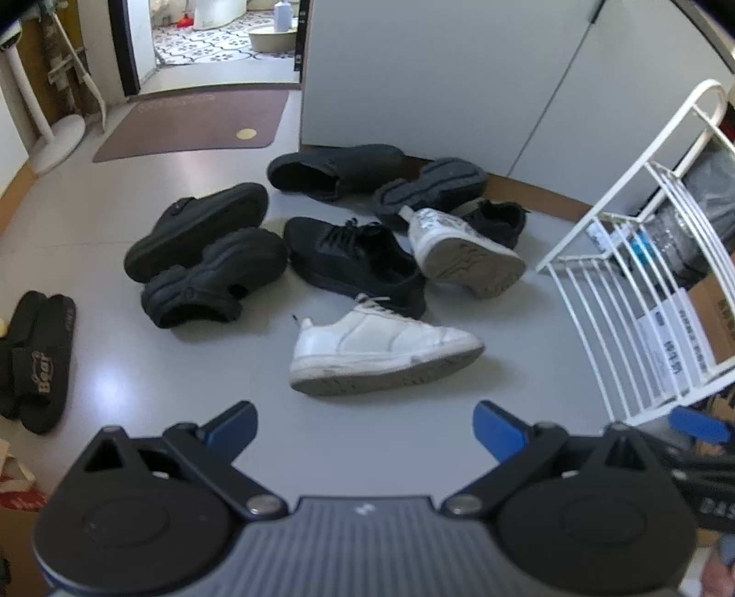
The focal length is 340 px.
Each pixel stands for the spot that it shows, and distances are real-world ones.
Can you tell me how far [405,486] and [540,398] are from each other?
0.31 metres

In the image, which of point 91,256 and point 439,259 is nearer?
point 439,259

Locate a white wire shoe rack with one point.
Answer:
[643, 285]

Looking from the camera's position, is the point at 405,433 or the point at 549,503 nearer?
the point at 549,503

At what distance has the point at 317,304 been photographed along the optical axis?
23.04 inches

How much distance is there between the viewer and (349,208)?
2.288 ft

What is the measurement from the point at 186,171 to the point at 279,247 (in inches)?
16.39

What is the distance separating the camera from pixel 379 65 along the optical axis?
480 millimetres

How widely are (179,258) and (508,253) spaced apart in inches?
22.64

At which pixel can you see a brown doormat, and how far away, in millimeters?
(193, 124), 774 millimeters

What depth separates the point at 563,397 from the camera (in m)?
0.58

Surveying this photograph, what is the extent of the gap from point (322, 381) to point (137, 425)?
1.053ft

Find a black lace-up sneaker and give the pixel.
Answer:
(354, 262)

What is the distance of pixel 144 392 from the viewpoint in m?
0.46

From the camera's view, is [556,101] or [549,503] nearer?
[549,503]

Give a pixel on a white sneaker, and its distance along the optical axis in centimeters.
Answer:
(377, 349), 47.1 centimeters

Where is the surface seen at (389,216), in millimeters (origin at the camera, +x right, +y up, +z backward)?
(48, 207, -641)

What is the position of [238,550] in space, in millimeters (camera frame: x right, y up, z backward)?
(-21, -38, -45)

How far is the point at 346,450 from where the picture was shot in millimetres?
487

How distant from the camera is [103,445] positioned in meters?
0.07

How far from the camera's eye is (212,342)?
524 mm
